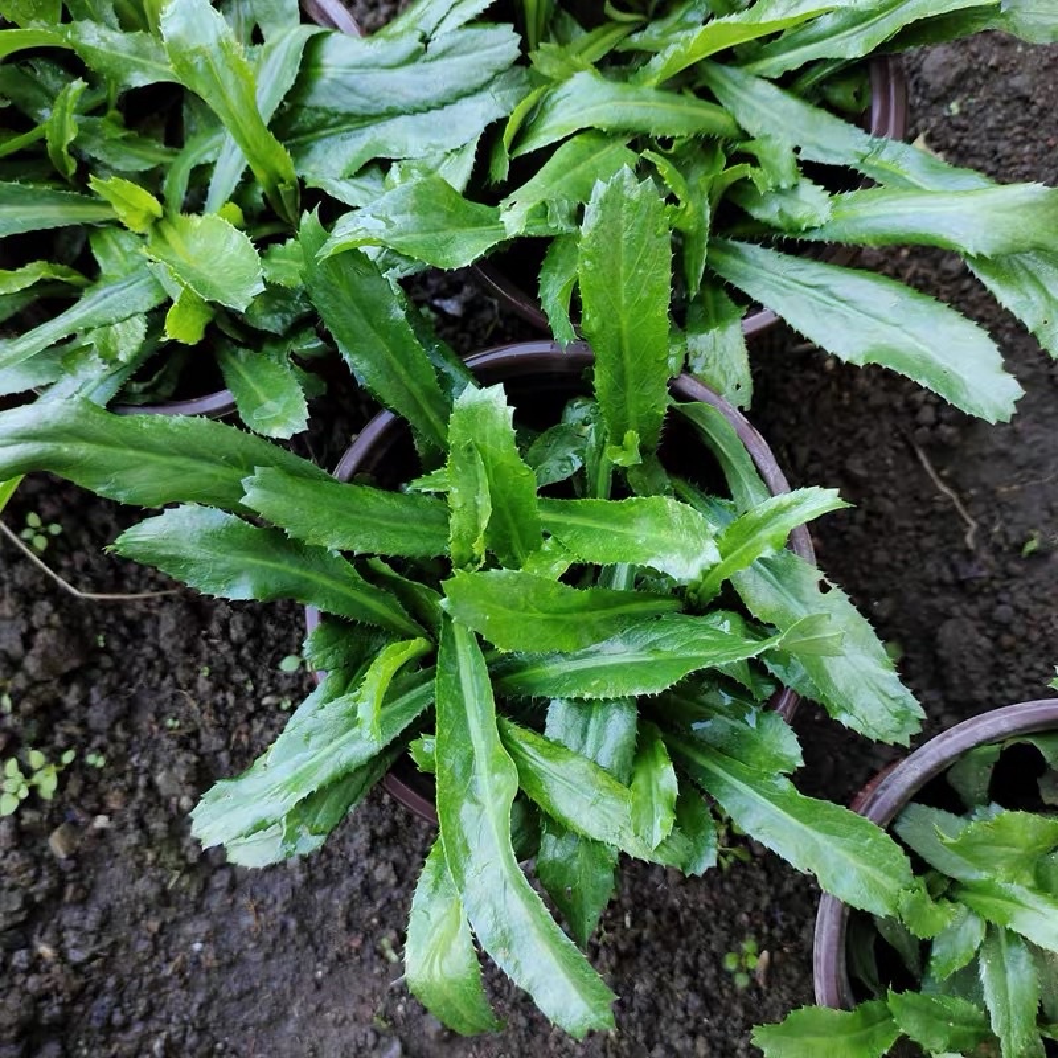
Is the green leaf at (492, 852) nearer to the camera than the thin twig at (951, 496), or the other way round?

The green leaf.

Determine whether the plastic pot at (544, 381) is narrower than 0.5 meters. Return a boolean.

True

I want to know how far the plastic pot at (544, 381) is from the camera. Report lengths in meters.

0.639 meters.

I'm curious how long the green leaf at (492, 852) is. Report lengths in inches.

6.3 inches.

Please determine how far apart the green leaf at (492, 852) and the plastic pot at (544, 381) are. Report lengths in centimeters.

21.3 centimeters.

